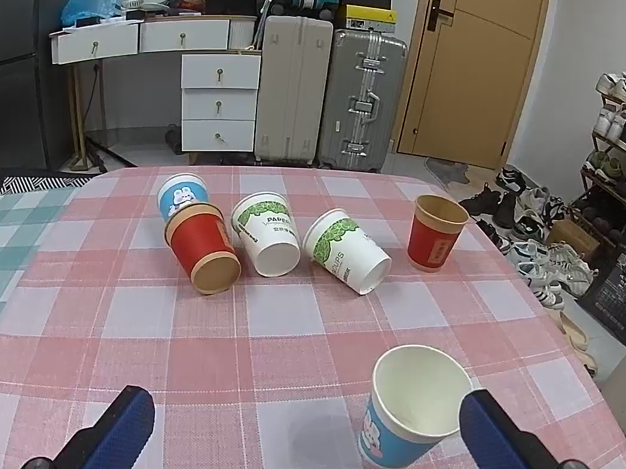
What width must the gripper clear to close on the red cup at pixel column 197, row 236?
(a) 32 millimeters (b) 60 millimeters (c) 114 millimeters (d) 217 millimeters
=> b
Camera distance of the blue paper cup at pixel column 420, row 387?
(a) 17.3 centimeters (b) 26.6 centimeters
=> b
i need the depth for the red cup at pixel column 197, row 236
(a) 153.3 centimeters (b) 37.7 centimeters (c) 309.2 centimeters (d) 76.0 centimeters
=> b
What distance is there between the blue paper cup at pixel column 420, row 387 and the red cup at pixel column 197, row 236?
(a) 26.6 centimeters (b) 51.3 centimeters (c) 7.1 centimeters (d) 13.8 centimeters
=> a
